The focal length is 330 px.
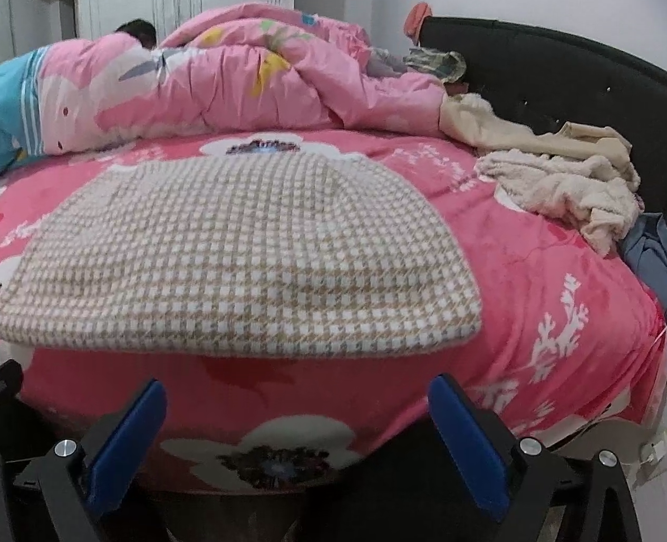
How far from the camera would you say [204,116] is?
60.9cm

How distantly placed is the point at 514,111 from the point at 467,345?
93.0 centimetres

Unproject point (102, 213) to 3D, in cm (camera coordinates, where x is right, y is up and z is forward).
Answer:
(-24.8, 6.7, 28.7)

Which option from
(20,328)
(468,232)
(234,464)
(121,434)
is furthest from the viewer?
(468,232)

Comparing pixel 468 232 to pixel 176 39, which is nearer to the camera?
pixel 468 232

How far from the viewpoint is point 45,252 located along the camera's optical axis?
0.24 m

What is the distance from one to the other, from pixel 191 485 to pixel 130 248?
1.222 feet

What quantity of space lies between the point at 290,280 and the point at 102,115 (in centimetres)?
64.5

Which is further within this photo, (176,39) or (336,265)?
(176,39)

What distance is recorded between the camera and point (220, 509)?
0.51 m

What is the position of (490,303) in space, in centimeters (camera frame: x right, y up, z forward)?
(15.1, -2.9, 28.5)

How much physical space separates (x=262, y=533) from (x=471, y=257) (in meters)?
0.63

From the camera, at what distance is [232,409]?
24.5cm

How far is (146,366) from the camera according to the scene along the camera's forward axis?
9.10 inches

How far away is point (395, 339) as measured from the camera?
0.24 metres

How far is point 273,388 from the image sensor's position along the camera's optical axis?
0.813 feet

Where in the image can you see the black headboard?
(589, 79)

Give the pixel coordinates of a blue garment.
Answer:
(652, 258)

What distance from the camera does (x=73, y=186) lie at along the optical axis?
43.9 cm
